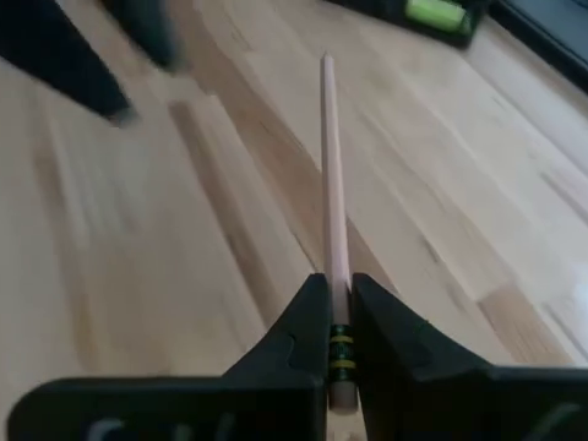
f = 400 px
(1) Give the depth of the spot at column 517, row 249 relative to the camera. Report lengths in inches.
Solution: 11.2 in
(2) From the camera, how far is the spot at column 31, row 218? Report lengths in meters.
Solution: 0.254 m
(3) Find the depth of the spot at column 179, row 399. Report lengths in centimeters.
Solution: 3.5 cm
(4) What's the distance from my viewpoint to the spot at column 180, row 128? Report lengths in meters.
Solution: 0.313 m
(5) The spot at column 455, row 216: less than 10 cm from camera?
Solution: no
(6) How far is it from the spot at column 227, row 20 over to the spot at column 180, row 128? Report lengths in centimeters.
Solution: 16.0 cm
